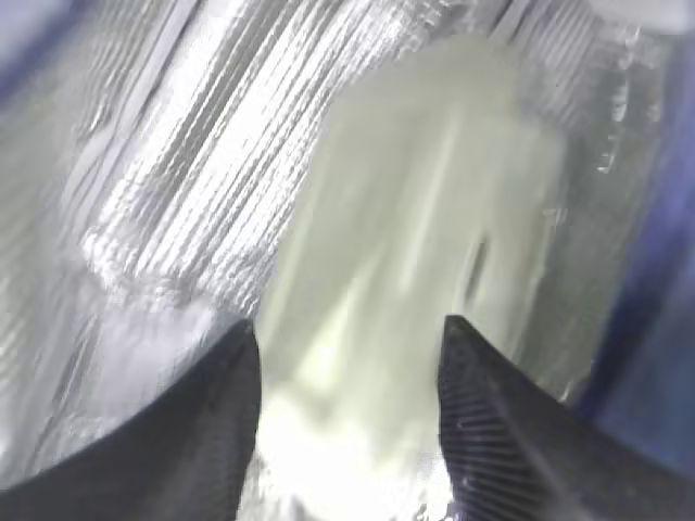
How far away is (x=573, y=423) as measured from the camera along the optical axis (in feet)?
0.25

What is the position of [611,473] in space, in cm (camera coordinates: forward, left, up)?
(6.4, -3.1, -2.8)

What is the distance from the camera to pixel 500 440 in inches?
3.04

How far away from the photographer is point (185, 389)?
0.09 metres

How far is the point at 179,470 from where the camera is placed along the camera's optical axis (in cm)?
6.6

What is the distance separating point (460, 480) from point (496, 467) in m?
0.02

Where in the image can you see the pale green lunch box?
(413, 197)

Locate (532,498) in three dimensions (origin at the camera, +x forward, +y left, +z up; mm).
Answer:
(64, -22, -31)

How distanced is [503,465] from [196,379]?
0.05 meters

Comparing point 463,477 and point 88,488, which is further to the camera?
point 463,477

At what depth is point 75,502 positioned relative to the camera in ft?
0.19

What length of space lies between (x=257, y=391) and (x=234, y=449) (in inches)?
0.77

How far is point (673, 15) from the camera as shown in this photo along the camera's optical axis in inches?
6.81

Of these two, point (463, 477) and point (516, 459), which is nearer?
point (516, 459)

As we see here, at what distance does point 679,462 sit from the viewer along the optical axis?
0.15 meters

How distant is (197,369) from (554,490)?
5.9cm

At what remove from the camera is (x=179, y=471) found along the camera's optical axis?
0.07m
